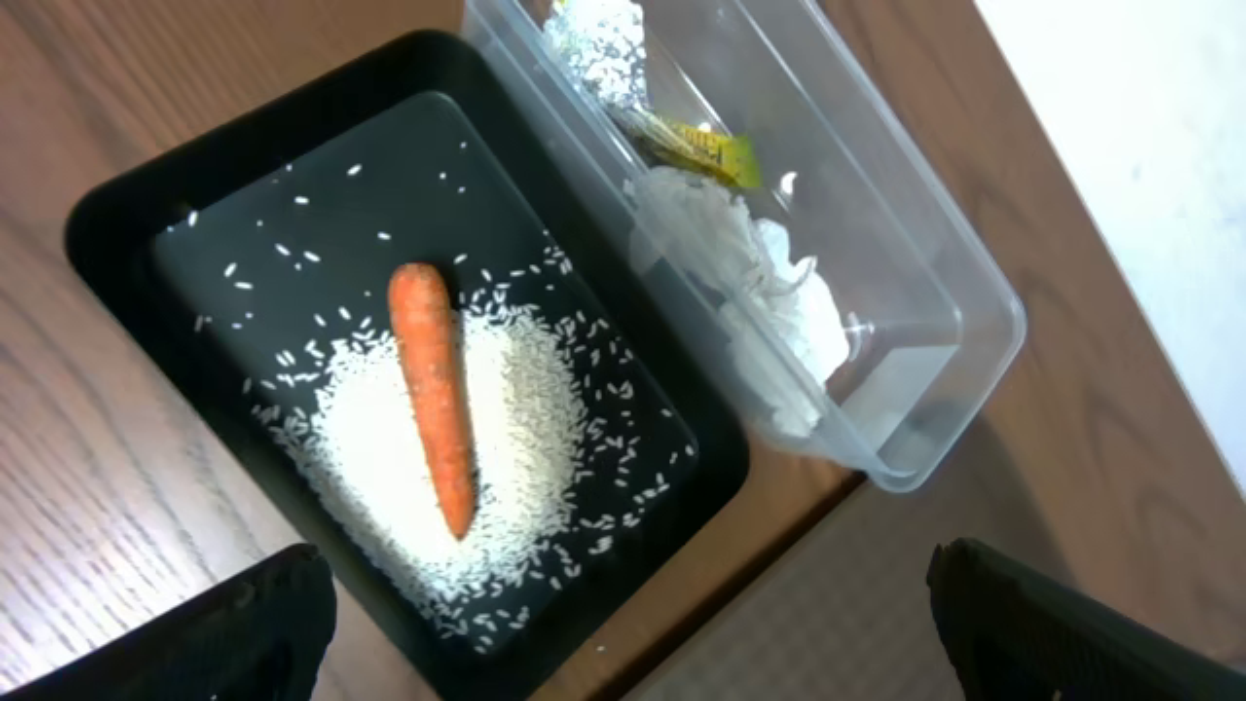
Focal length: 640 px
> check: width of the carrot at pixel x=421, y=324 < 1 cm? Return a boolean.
false
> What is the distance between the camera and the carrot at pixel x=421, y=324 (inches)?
11 in from the camera.
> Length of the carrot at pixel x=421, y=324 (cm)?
Around 13 cm, longest side.
